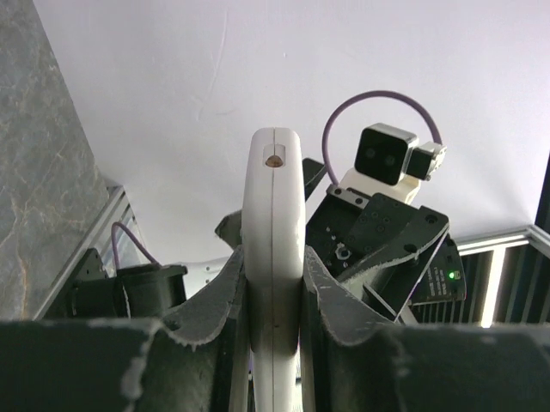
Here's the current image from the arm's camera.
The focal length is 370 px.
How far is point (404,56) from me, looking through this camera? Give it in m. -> 0.689 m, roughly.
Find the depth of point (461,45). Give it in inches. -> The camera is 27.1 in from point (461,45).
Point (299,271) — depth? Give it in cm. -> Close to 10.2 cm.
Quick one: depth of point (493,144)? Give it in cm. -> Estimated at 79.1 cm.
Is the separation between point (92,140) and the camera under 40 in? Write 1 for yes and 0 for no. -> 1
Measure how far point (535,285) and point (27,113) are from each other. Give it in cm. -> It's about 309.0 cm.
